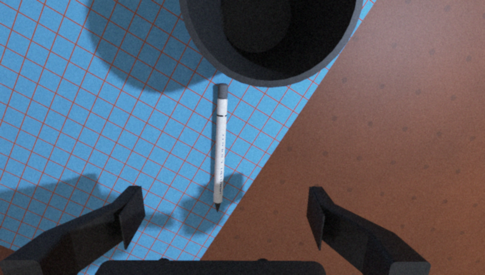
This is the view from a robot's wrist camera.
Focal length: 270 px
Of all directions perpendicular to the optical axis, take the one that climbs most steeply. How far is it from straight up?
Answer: 72 deg.
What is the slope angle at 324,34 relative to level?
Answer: 81 deg.
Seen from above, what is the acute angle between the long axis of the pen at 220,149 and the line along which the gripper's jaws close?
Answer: 86 deg.
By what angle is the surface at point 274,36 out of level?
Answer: 0 deg.
